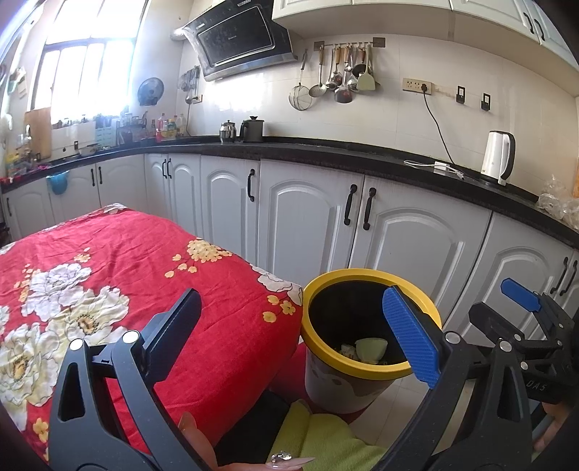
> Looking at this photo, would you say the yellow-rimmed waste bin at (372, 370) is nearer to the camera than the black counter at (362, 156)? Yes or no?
Yes
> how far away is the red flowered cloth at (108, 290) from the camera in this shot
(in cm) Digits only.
25.0
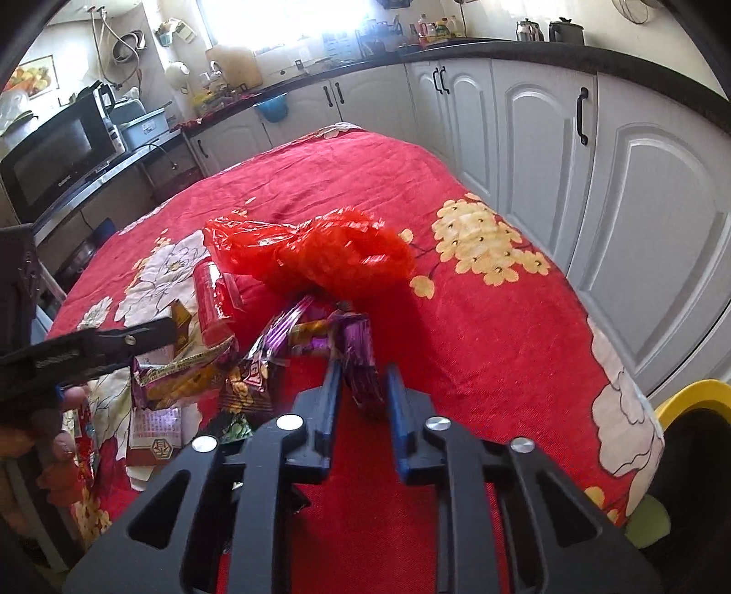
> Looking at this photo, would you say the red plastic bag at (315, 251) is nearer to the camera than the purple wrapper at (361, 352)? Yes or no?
No
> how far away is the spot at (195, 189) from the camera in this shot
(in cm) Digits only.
47.1
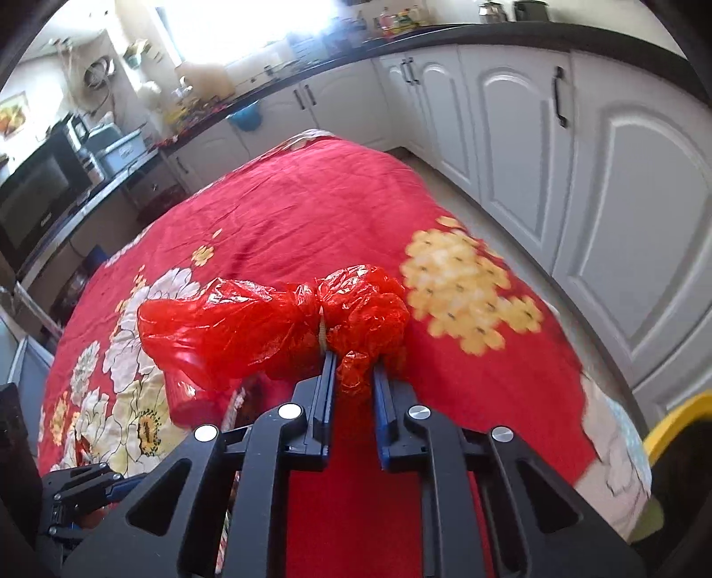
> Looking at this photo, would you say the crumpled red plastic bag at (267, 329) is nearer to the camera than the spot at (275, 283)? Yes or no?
Yes
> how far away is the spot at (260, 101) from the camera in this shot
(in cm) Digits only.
110.8
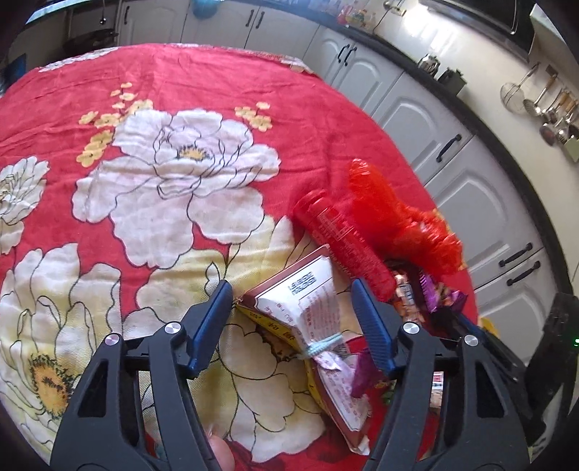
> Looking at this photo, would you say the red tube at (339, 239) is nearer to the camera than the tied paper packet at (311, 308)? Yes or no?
No
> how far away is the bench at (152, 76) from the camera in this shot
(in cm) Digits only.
20.2
